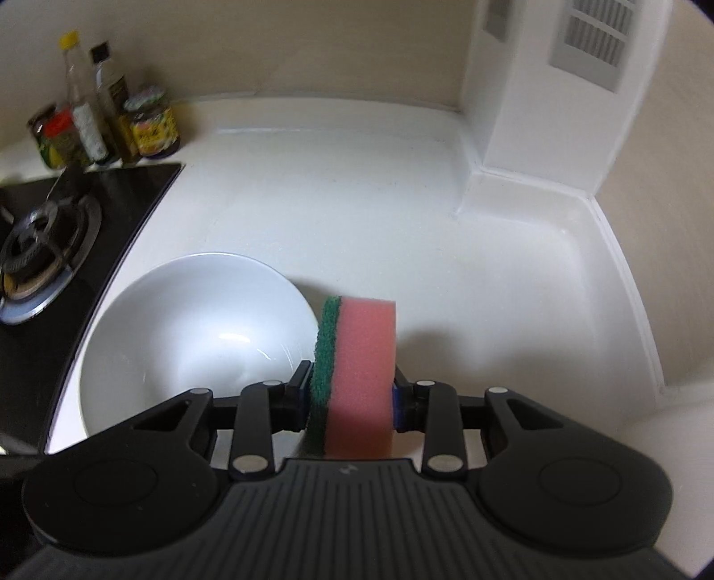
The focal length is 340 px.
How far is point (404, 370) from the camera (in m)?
0.239
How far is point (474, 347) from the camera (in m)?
0.251
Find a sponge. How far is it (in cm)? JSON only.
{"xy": [355, 349], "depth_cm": 11.5}
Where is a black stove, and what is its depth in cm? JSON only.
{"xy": [68, 230], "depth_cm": 29.3}
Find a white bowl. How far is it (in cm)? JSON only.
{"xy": [222, 323], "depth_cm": 22.5}
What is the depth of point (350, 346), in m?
0.115
